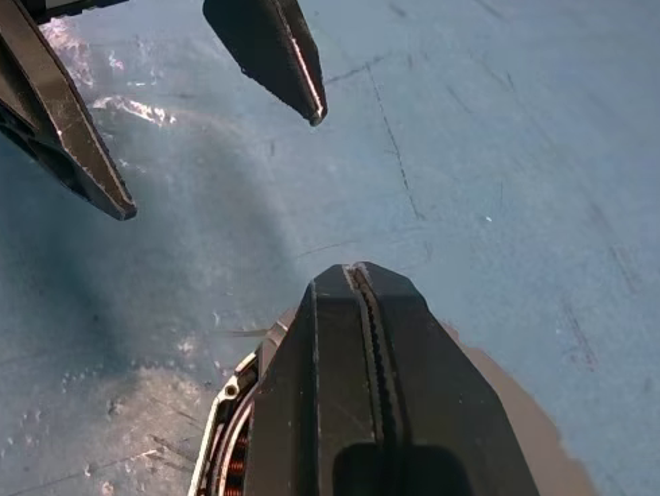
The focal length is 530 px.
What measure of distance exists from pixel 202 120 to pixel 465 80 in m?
0.14

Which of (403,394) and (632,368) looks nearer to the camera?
(403,394)

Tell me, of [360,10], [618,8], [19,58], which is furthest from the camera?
[618,8]

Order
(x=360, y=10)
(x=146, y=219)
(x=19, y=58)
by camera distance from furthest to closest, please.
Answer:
(x=360, y=10), (x=146, y=219), (x=19, y=58)

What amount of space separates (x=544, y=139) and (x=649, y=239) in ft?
0.21

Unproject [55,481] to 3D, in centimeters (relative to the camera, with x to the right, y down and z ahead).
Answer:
(-7.3, 6.3, 13.9)

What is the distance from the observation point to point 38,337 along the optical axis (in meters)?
0.16

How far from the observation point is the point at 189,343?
16.8cm

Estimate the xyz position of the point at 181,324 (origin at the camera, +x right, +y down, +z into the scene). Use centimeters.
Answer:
(-4.8, 2.5, 17.0)

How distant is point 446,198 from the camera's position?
22.8cm

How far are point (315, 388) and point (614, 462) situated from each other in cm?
16.0

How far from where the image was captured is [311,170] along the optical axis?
0.22 metres

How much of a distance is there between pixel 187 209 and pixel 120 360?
6.0cm

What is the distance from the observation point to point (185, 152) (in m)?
0.21

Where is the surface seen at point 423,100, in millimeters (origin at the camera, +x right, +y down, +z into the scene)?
(46, -72, 260)

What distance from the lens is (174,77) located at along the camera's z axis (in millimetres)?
226

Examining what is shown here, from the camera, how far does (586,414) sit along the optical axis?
19.1cm

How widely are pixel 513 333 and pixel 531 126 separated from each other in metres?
0.12

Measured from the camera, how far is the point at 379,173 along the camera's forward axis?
22.7 centimetres

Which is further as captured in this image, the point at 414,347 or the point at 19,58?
the point at 19,58

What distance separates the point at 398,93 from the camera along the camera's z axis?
258mm

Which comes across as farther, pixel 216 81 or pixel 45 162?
pixel 216 81

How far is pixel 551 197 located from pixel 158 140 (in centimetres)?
17.3
